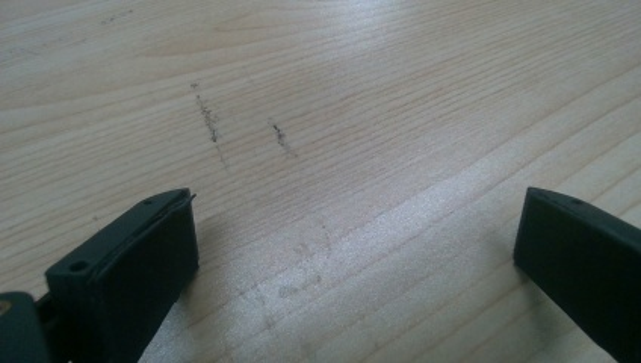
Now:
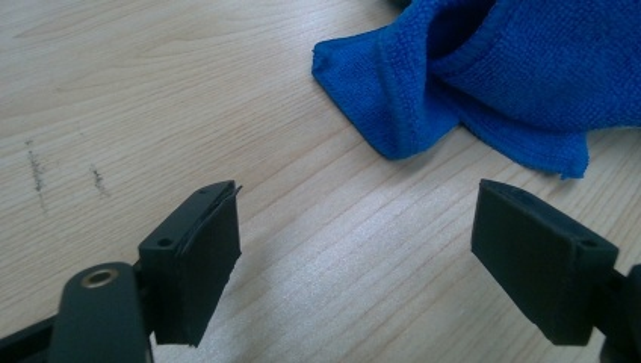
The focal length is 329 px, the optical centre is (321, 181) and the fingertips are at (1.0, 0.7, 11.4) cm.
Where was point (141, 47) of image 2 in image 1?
out of view
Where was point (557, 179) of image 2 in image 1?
out of view
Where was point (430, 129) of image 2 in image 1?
out of view
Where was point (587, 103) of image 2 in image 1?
out of view
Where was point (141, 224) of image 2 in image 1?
[342, 194]
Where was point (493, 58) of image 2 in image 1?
out of view
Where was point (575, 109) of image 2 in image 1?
out of view
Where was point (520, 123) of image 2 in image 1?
out of view
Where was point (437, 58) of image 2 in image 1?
out of view
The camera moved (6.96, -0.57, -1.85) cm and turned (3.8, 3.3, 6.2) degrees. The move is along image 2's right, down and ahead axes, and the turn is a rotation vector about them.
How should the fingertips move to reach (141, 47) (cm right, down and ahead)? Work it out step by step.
Same point in image 1: out of view, so can't triangulate
Estimated depth ≈ 17.5 cm
Right of the camera = (x - centre x) · depth / focal length = (141 - 321) · 17.5 / 329 = -9.6 cm
Down from the camera = (y - centre y) · depth / focal length = (47 - 181) · 17.5 / 329 = -7.1 cm
From the fingertips = (right, down, depth) - fingertips = (-9.6, -7.1, 17.5) - (1.0, 0.7, 11.4) = (-10.6, -7.8, 6.1) cm
Between the fingers? no
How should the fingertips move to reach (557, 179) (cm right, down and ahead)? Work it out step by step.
Same point in image 1: out of view, so can't triangulate
Estimated depth ≈ 13.3 cm
Right of the camera = (x - centre x) · depth / focal length = (557 - 321) · 13.3 / 329 = 9.5 cm
Down from the camera = (y - centre y) · depth / focal length = (179 - 181) · 13.3 / 329 = -0.1 cm
From the fingertips = (right, down, depth) - fingertips = (9.5, -0.1, 13.3) - (1.0, 0.7, 11.4) = (8.5, -0.8, 1.9) cm
Between the fingers? no
